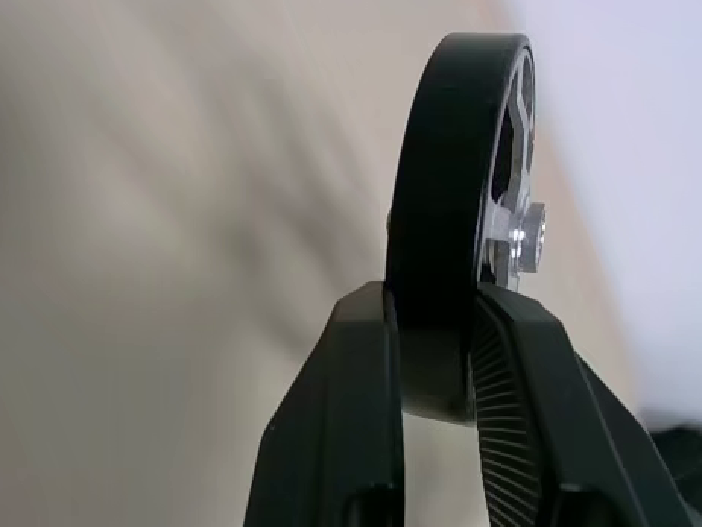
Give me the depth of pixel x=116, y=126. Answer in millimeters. 130 millimeters
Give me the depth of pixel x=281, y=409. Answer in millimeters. 70 millimeters
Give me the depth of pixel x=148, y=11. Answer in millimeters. 148 millimeters
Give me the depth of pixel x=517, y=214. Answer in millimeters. 135 millimeters
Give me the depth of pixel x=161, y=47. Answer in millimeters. 149 millimeters
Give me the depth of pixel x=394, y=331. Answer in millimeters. 77 millimeters
